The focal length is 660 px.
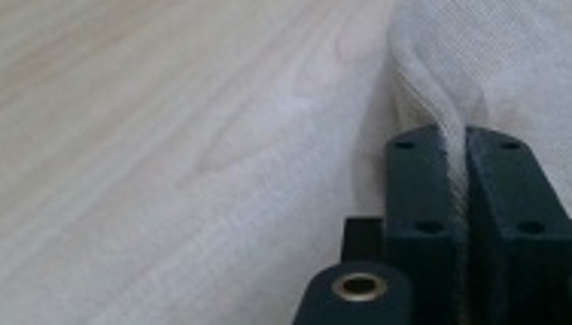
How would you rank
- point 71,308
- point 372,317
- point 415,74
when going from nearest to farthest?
point 372,317 < point 415,74 < point 71,308

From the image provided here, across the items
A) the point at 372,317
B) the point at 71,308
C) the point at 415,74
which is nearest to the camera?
the point at 372,317

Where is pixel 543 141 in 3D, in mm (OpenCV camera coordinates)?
(49, -4, 120)

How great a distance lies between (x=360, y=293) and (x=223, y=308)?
0.075 meters

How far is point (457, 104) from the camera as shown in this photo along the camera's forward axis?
120 millimetres

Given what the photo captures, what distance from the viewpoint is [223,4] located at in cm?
18.5

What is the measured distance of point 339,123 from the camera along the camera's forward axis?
0.164 metres

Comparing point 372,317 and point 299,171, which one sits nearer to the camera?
point 372,317

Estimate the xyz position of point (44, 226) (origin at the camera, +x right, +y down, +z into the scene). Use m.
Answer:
(-0.052, 0.014, 0.154)

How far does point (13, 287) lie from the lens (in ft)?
0.483

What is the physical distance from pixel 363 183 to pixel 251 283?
1.37 inches

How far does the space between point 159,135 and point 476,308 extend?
0.322 feet

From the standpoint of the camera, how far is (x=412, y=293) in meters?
0.068

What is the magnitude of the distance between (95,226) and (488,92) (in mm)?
90

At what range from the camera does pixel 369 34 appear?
0.584ft

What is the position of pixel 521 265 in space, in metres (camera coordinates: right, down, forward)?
(0.027, 0.012, 0.074)

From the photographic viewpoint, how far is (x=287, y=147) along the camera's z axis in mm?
161

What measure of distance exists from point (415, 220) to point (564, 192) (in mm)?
49

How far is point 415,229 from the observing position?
3.06 inches

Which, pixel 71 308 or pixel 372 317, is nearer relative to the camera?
pixel 372 317

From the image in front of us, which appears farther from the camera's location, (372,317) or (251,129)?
(251,129)

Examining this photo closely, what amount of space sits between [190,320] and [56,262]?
3.2 centimetres

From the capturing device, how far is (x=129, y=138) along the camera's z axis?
0.165m
